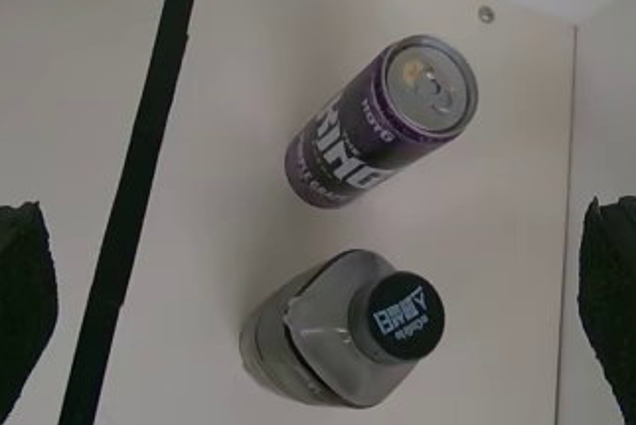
the can near (407, 103) - width ... 5 cm.
the can near (407, 103) z-depth ... 38 cm.
